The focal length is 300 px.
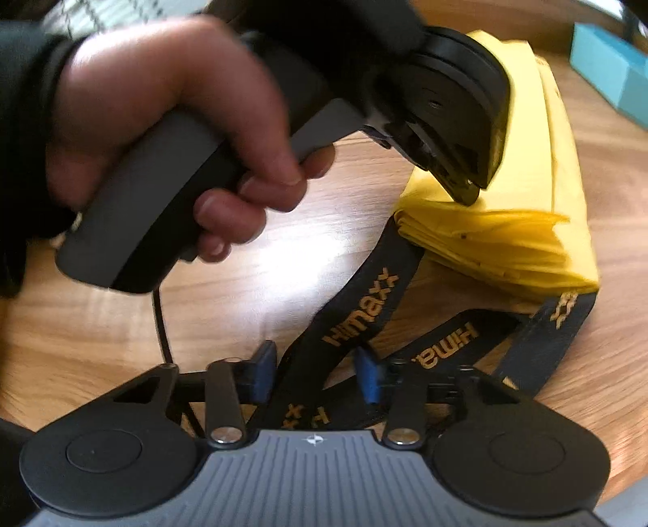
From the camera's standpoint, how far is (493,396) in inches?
2.77

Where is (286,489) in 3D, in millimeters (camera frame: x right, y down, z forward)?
(-5, 37, 42)

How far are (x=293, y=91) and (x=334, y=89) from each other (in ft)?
0.053

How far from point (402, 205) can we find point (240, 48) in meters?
0.143

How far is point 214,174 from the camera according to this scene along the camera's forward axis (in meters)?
0.083

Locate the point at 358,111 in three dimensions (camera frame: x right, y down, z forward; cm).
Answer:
(1.6, -6.2, 10.0)

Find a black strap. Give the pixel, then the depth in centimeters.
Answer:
[357,320], 16.2 centimeters

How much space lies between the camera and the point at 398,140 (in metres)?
0.135

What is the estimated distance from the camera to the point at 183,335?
0.191 metres

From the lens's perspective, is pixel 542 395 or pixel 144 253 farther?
pixel 542 395

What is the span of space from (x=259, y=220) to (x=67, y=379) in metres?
0.271

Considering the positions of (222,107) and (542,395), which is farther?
(542,395)

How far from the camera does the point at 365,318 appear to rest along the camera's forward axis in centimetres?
16.3

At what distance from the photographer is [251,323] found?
185 mm

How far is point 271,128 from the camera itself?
0.076 metres

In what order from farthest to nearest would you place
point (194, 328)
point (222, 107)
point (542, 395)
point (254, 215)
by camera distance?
1. point (194, 328)
2. point (542, 395)
3. point (254, 215)
4. point (222, 107)

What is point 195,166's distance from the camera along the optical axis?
0.257 ft

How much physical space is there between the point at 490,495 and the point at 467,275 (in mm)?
153
